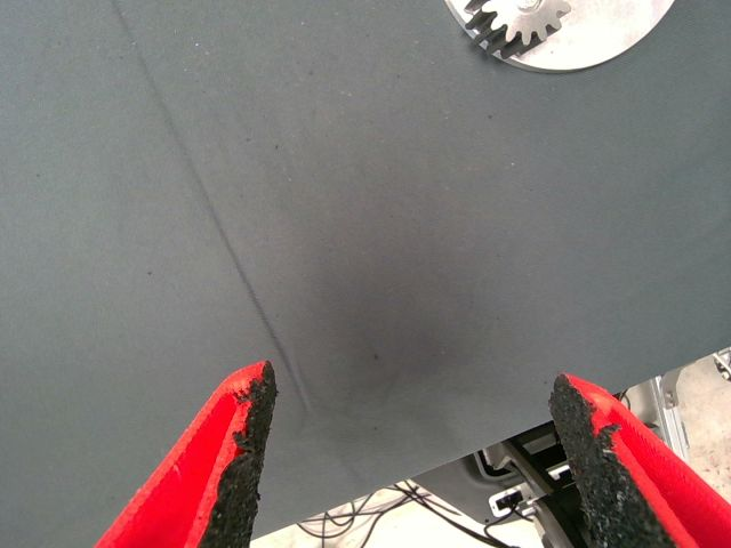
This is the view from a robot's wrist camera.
Which object lies further away from the lens, the spot at pixel column 660, row 422 or the spot at pixel column 377, row 404?
The spot at pixel column 660, row 422
Camera-to-spot at pixel column 35, row 291 range in inches?
Approx. 9.1 inches
Can you tell how far the spot at pixel column 420, row 26 is from the camera in inches?
Approx. 8.6 inches
What's the depth to the spot at pixel column 221, row 87 in inches?
Approx. 8.5 inches
